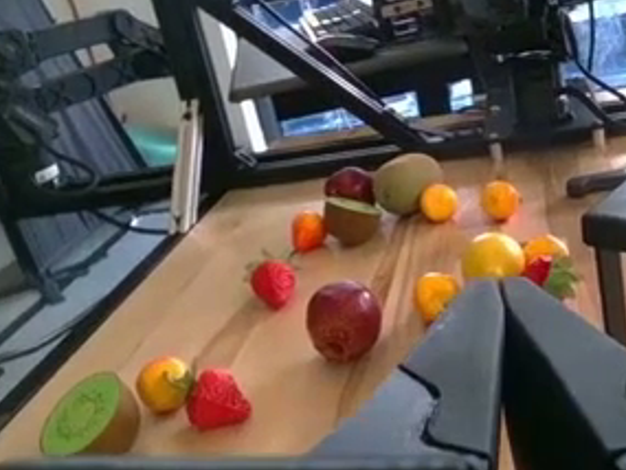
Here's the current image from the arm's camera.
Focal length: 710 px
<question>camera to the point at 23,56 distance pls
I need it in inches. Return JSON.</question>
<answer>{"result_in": 35.0}</answer>
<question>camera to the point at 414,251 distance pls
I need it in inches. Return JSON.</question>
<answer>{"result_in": 22.5}</answer>
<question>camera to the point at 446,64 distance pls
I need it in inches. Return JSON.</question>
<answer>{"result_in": 41.4}</answer>
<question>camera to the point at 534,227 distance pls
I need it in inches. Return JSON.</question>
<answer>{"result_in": 21.8}</answer>
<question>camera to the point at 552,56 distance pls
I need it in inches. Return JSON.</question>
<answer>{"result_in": 27.1}</answer>
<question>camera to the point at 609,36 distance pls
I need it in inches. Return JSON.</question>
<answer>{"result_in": 128.6}</answer>
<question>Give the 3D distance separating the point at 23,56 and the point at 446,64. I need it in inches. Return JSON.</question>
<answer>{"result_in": 22.1}</answer>
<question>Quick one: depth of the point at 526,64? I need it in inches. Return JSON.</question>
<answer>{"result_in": 27.8}</answer>
